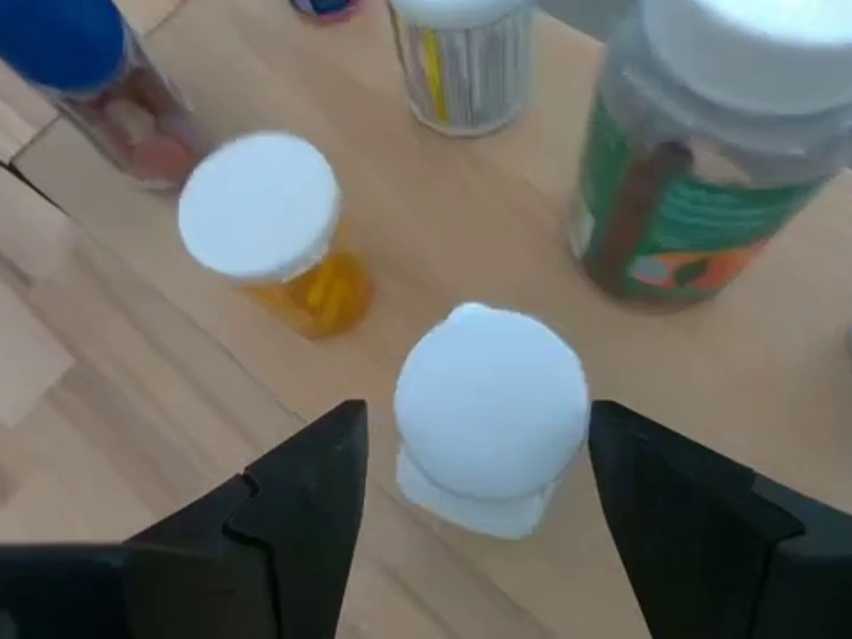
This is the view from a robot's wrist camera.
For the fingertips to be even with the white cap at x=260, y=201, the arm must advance 67 millimetres.
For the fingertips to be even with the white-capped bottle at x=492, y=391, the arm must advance 9 millimetres.
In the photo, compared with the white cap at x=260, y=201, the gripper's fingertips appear lower.
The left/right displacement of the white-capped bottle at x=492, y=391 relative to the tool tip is 2 millimetres right.
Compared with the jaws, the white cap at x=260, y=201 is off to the left.
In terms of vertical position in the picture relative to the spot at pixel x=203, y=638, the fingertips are further up.
